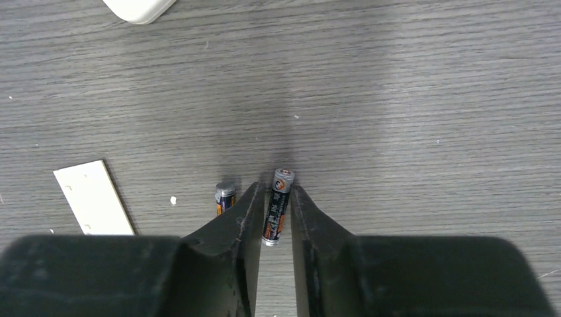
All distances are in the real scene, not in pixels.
- what is distance between point <245, 137> and point <444, 103>
No need to be exact.
- Around 10 cm.
- what is distance between point <233, 64> and point <249, 169>
No need to be exact.
- Around 5 cm.
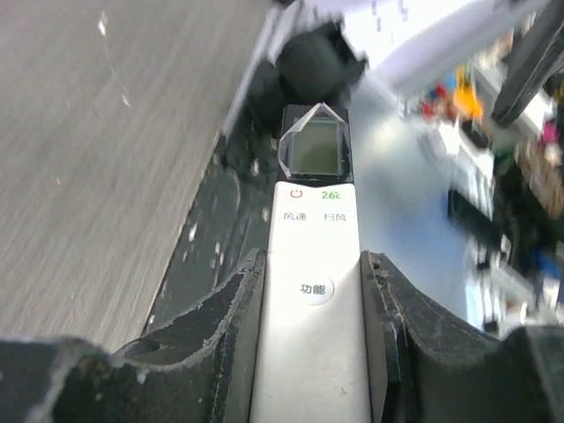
- what is distance between point <339, 193> and point <187, 144>
No need to be exact.
- Around 34 cm.
- what is distance between point <192, 261> and point <389, 239>
No need to be exact.
- Around 31 cm.
